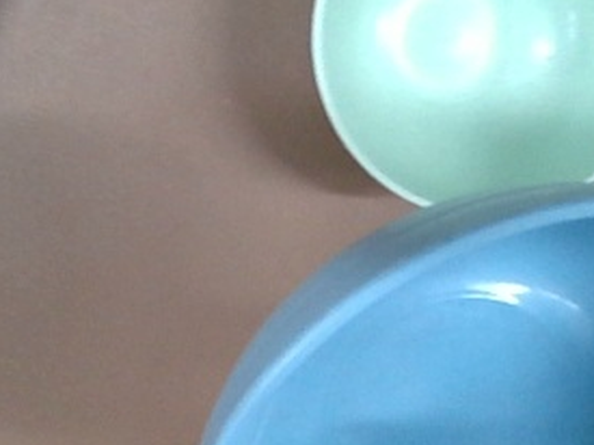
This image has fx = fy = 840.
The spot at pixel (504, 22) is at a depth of 35.1 cm.
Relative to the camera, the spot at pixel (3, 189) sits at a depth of 35.0 cm.
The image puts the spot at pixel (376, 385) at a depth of 18.7 cm.
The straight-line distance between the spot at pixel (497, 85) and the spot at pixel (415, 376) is 19.9 cm.
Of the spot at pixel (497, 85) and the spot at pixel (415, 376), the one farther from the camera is the spot at pixel (497, 85).
